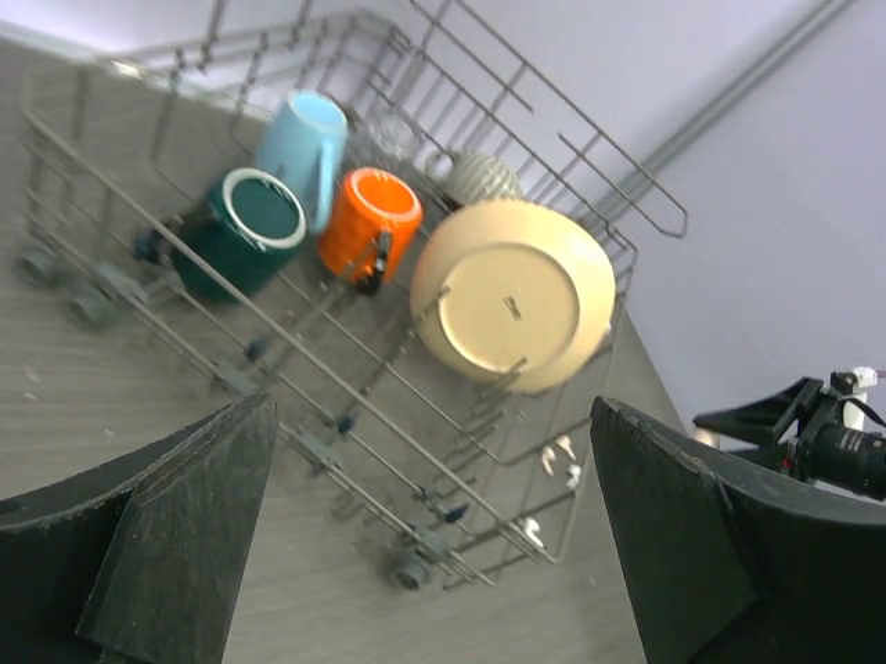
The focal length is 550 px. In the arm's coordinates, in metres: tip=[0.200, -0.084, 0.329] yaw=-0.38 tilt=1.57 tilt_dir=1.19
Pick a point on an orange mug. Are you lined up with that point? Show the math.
Orange mug: pixel (367, 235)
Where the gripper would land if it went straight down: (168, 622)
Error right in the picture ≈ 0.061 m
Error up in the picture ≈ 0.315 m
Picture right, in the arm's axes = (cos(yaw), sin(yaw)) = (cos(-0.38), sin(-0.38)) = (0.929, -0.371)
Picture up, in the arm's axes = (-sin(yaw), cos(yaw)) = (0.371, 0.929)
Move = error right * picture right + error up * picture up = 0.061 * (0.929, -0.371) + 0.315 * (0.371, 0.929) = (0.174, 0.270) m
Goal = tip + move = (0.200, -0.084) + (0.174, 0.270) = (0.374, 0.186) m
Distance to move = sqrt(0.174^2 + 0.270^2) = 0.321 m
Lined up (within 0.02 m)? 0.321 >= 0.02, so no
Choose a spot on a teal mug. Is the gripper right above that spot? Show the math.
Teal mug: pixel (306, 137)
Where the gripper would land if it went straight down: (168, 622)
Error right in the picture ≈ -0.020 m (measured parallel to the ground, though from here the point appears right of the landing spot)
Error up in the picture ≈ 0.373 m
Picture right, in the arm's axes = (cos(yaw), sin(yaw)) = (cos(-0.38), sin(-0.38)) = (0.929, -0.371)
Picture up, in the arm's axes = (-sin(yaw), cos(yaw)) = (0.371, 0.929)
Move = error right * picture right + error up * picture up = -0.020 * (0.929, -0.371) + 0.373 * (0.371, 0.929) = (0.120, 0.354) m
Goal = tip + move = (0.200, -0.084) + (0.120, 0.354) = (0.320, 0.270) m
Distance to move = sqrt(0.120^2 + 0.354^2) = 0.374 m
Lined up (within 0.02 m)? 0.374 >= 0.02, so no
